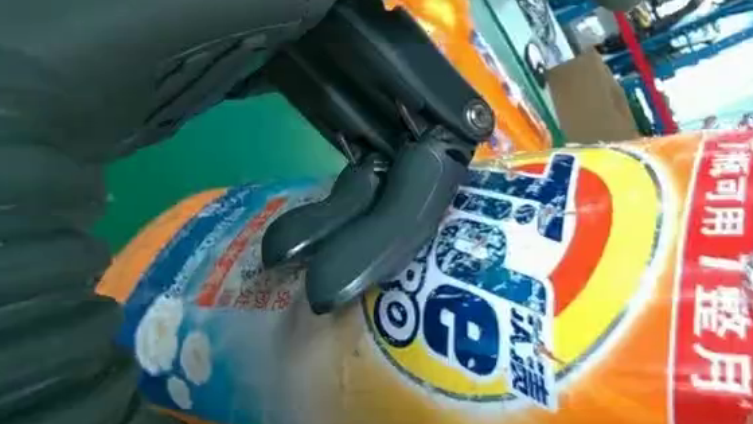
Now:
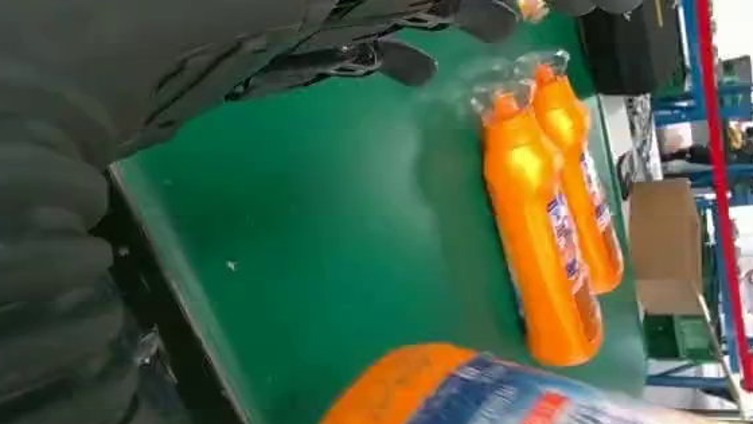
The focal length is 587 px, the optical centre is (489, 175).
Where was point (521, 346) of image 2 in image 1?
hidden
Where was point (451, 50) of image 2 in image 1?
out of view
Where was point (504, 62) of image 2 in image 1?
out of view
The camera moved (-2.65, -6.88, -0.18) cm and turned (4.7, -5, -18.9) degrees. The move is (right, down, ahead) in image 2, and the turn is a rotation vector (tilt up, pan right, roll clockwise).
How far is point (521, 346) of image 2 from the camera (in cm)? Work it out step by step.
Same point in image 1: hidden, so can't triangulate
Depth: about 58.6 cm
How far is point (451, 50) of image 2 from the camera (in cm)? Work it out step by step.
Same point in image 1: out of view, so can't triangulate
Depth: about 49.9 cm
